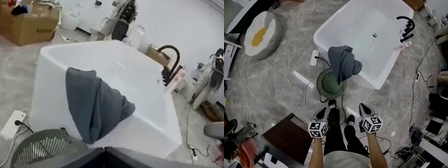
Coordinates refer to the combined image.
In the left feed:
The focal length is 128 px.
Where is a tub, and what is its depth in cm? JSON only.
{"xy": [144, 118], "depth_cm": 44.0}
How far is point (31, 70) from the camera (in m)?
1.299
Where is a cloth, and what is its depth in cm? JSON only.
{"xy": [93, 102], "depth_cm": 40.0}
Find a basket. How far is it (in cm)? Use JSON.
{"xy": [44, 145], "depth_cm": 57.7}
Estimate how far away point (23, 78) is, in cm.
113.3
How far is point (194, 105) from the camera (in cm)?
263.1
